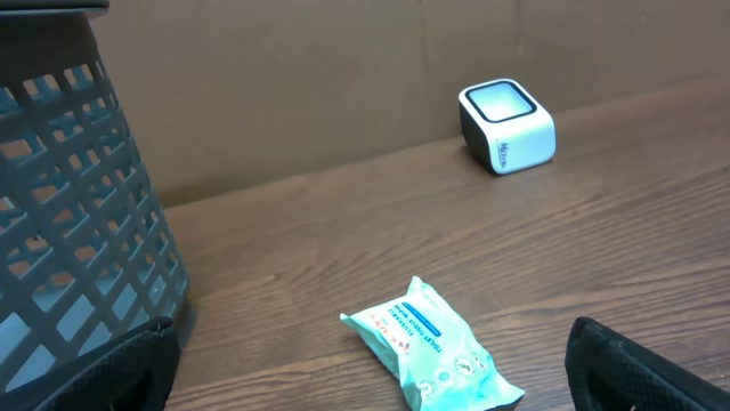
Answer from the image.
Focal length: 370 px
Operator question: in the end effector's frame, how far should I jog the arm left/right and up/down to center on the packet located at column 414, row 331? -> Go 3 centimetres to the right and 12 centimetres down.
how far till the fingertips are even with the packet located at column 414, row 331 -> 12 centimetres along the approach axis.
